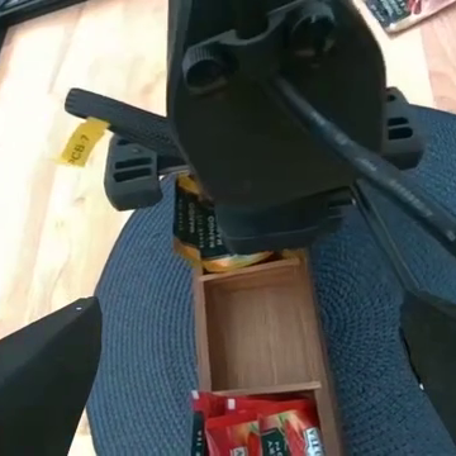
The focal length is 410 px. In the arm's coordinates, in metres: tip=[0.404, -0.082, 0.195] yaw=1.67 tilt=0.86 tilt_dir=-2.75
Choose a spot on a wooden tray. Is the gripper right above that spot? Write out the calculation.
Wooden tray: at (260, 332)
Spot straight below the gripper: (314, 382)
Error right in the image ≈ -0.035 m
Error up in the image ≈ 0.037 m
Image right, in the arm's axes = (cos(yaw), sin(yaw)) = (cos(1.67), sin(1.67)) = (-0.099, 0.995)
Image up, in the arm's axes = (-sin(yaw), cos(yaw)) = (-0.995, -0.099)
Move = error right * image right + error up * image up = -0.035 * (-0.099, 0.995) + 0.037 * (-0.995, -0.099) = (-0.033, -0.038) m
Goal = tip + move = (0.404, -0.082) + (-0.033, -0.038) = (0.371, -0.120) m
Length of the move = sqrt((-0.033)^2 + (-0.038)^2) = 0.050 m
Lined up (within 0.02 m)? 0.050 >= 0.02, so no
